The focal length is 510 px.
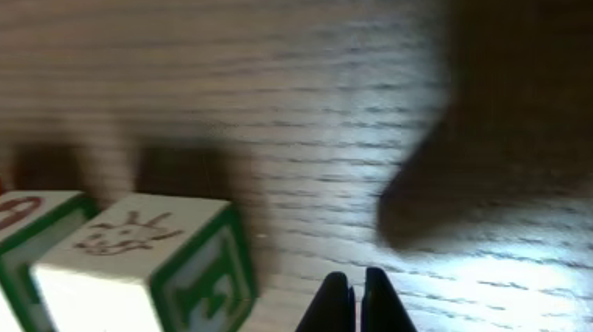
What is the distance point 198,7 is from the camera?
0.101m

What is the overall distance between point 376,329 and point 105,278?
0.184 feet

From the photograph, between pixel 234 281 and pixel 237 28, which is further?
pixel 234 281

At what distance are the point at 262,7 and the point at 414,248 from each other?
2.24 inches

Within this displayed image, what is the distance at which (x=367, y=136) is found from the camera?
97 millimetres

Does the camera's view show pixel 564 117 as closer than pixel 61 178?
Yes

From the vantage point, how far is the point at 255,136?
10.9 cm

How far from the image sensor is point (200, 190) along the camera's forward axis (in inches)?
4.85

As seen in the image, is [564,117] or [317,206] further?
[317,206]

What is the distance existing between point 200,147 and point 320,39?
0.041 m

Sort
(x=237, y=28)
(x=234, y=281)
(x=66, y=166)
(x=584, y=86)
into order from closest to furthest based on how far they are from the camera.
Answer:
(x=584, y=86)
(x=237, y=28)
(x=234, y=281)
(x=66, y=166)

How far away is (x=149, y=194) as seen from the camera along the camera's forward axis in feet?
0.425

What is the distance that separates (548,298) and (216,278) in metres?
0.068

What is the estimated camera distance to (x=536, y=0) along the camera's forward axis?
0.239 ft

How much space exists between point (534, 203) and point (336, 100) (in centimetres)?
4.1

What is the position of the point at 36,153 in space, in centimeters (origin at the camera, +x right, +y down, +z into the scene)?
(-7.0, -0.4, 14.4)

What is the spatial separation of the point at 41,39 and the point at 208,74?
0.047 metres

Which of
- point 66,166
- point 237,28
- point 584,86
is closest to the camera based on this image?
point 584,86

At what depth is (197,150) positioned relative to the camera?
4.64 inches

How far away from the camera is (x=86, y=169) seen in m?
0.138

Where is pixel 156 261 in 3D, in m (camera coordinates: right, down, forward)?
(-0.027, 0.018, 0.102)

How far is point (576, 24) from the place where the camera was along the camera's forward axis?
72mm

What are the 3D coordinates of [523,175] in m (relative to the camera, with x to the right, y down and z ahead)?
(0.040, 0.002, 0.086)
